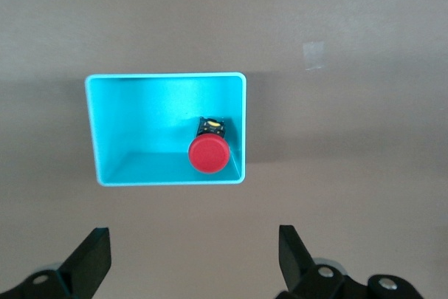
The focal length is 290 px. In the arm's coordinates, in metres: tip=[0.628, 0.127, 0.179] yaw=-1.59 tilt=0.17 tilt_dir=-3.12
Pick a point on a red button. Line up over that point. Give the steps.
Red button: at (209, 150)
Going straight down, the gripper lands at: (201, 163)
Error right in the picture ≈ 0.007 m
Error up in the picture ≈ 0.012 m
Picture right, in the arm's axes = (cos(yaw), sin(yaw)) = (cos(-1.59), sin(-1.59)) = (-0.019, -1.000)
Picture up, in the arm's axes = (-sin(yaw), cos(yaw)) = (1.000, -0.019)
Move = error right × picture right + error up × picture up = 0.007 × (-0.019, -1.000) + 0.012 × (1.000, -0.019) = (0.012, -0.007) m
New position = tip + move = (0.628, 0.127) + (0.012, -0.007) = (0.640, 0.120) m
Distance to move = √(0.012² + (-0.007)²) = 0.014 m
Lined up before moving (within 0.02 m)? 0.014 < 0.02, so yes
